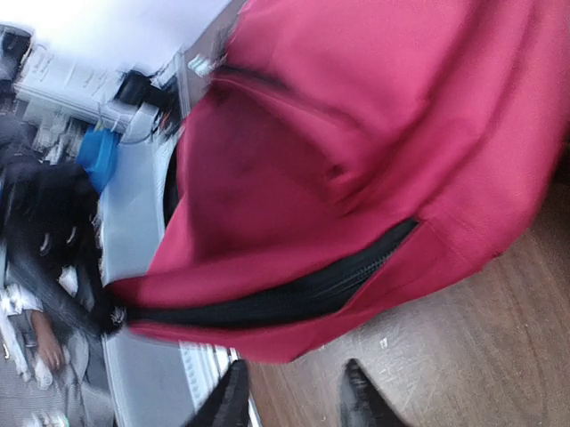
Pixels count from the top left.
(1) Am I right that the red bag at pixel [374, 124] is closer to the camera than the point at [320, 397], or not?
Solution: yes
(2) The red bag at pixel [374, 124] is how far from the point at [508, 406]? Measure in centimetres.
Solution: approx. 22.2 centimetres
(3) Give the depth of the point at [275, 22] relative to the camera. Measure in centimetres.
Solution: approx. 18.3 centimetres
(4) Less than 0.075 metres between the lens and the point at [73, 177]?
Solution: no
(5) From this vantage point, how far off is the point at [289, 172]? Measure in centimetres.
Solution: approx. 19.5 centimetres
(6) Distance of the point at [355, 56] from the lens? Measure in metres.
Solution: approx. 0.151 metres
